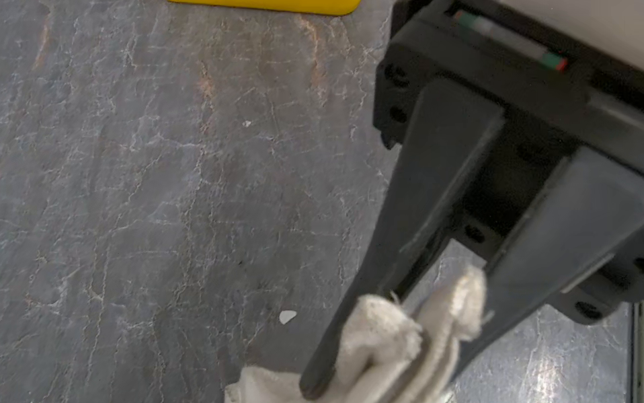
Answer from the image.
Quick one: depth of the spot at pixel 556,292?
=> 104 mm
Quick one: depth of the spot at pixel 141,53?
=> 401 mm
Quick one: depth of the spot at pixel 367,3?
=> 420 mm
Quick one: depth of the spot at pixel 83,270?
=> 317 mm
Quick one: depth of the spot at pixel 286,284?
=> 312 mm
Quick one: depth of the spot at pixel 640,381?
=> 287 mm
